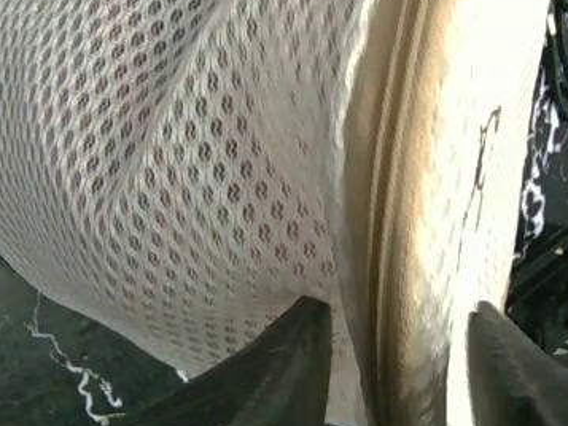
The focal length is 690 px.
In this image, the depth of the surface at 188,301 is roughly 17 cm.
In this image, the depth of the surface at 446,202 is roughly 12 cm.
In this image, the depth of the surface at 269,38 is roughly 13 cm.
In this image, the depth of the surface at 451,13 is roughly 11 cm.
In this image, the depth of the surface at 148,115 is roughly 16 cm.
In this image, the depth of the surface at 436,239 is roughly 12 cm.
